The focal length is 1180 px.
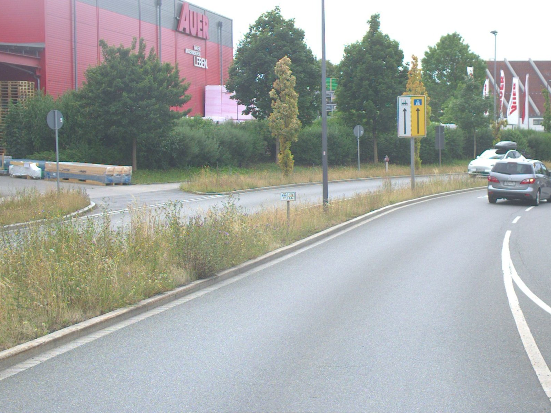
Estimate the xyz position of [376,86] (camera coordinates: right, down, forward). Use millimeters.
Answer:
(6451, -7617, 75383)

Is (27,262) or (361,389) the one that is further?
(27,262)

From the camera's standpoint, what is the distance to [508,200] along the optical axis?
40.6m

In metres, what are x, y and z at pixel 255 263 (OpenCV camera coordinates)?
(-0.32, 0.88, 18.44)

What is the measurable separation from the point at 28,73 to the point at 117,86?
10039 mm

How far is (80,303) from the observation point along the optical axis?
12.6 metres

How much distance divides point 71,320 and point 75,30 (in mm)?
53887

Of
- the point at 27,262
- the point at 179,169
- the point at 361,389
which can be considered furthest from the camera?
the point at 179,169

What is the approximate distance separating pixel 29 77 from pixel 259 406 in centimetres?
5608

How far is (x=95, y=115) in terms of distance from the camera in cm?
5556

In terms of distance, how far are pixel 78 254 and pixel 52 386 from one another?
5224 millimetres

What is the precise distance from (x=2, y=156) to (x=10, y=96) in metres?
9.22

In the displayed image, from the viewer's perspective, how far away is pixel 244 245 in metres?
18.6

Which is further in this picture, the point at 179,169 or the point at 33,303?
the point at 179,169

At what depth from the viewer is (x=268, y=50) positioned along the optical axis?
66534 millimetres

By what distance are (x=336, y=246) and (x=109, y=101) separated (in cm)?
3223

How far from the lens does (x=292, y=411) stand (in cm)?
798

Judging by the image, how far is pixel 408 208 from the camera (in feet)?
121

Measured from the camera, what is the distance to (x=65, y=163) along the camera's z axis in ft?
168

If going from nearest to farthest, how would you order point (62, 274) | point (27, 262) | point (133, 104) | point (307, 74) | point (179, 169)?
1. point (62, 274)
2. point (27, 262)
3. point (133, 104)
4. point (179, 169)
5. point (307, 74)

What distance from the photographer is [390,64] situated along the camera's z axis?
75470 millimetres

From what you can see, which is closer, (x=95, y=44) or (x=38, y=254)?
(x=38, y=254)

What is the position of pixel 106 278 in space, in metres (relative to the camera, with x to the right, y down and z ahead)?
(-1.89, 0.80, 13.26)
